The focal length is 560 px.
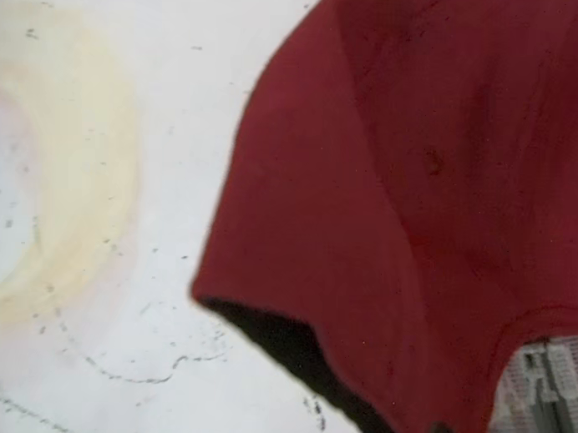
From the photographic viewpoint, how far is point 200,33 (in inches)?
10.36

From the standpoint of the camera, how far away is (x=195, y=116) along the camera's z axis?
26.4cm

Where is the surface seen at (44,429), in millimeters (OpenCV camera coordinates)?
(-109, 90, 302)

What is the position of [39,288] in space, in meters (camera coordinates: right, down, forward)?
(-0.116, 0.029, 0.304)

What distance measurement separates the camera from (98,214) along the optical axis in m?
0.289

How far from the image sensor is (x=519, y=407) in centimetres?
18.9

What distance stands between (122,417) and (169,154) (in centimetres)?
11.2

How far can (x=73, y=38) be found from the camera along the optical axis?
296 millimetres

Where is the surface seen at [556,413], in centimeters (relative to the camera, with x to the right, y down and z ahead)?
(9.1, 6.2, 18.4)

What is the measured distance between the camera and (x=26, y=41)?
1.016ft

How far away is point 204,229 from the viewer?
0.262 m

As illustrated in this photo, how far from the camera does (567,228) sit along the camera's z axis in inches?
6.88

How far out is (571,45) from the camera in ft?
0.522
